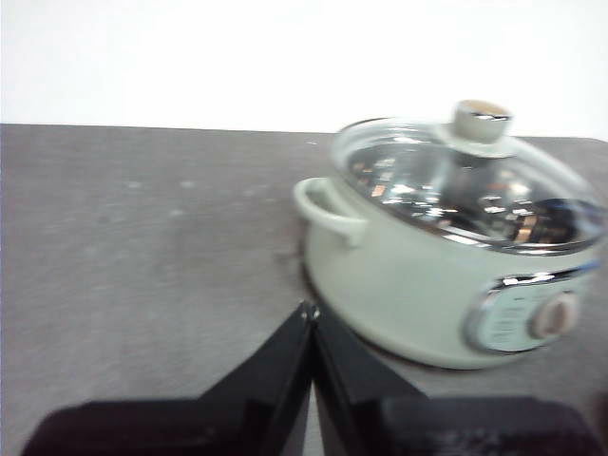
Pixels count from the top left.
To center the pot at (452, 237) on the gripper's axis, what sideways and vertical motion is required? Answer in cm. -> 9.4cm to the right, 3.4cm down
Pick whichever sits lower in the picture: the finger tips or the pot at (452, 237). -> the finger tips
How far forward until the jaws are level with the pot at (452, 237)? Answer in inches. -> 5.9in
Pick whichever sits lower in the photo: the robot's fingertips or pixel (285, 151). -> the robot's fingertips
